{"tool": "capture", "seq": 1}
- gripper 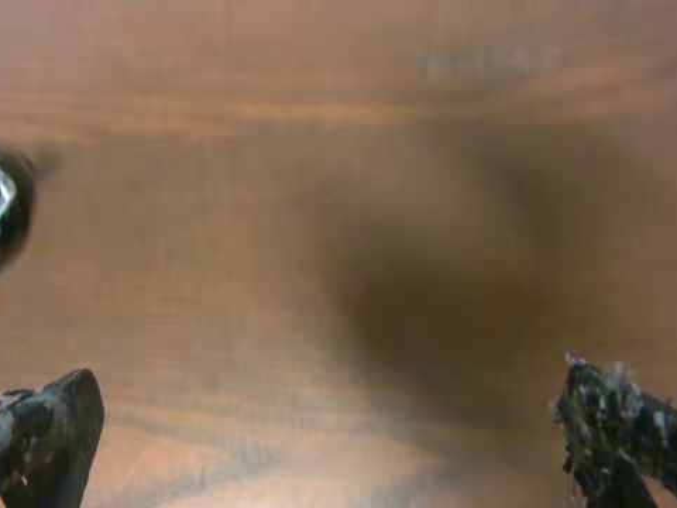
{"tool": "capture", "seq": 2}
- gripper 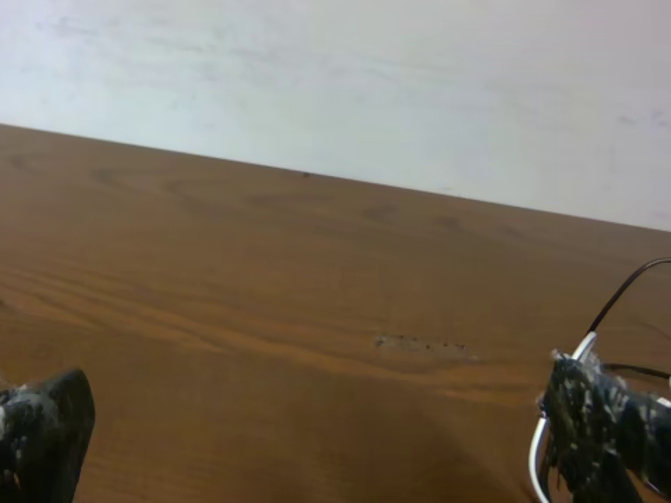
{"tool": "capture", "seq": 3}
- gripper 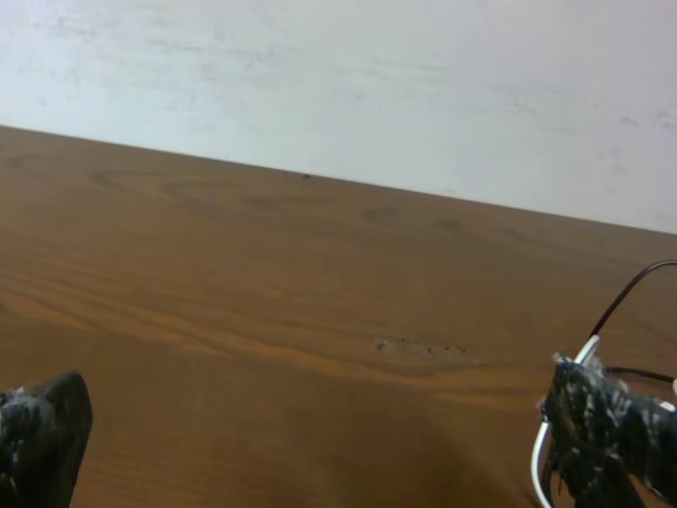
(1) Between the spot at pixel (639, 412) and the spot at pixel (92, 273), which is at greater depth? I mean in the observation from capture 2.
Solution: the spot at pixel (92, 273)
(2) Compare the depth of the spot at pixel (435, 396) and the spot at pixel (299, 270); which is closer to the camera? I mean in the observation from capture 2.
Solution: the spot at pixel (435, 396)
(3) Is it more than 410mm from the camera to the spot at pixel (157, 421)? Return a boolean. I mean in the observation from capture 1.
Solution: false
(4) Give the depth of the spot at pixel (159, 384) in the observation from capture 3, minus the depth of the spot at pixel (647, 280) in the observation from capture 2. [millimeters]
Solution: -202mm
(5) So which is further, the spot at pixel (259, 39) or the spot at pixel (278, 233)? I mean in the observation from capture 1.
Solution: the spot at pixel (259, 39)
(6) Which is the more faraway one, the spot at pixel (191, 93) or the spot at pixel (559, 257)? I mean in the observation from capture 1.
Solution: the spot at pixel (191, 93)
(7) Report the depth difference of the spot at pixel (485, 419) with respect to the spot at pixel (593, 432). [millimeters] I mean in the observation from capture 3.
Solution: 229mm
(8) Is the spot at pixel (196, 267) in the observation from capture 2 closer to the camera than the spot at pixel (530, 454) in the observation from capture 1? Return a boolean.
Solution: false
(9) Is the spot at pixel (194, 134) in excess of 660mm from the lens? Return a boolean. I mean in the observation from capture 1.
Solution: false
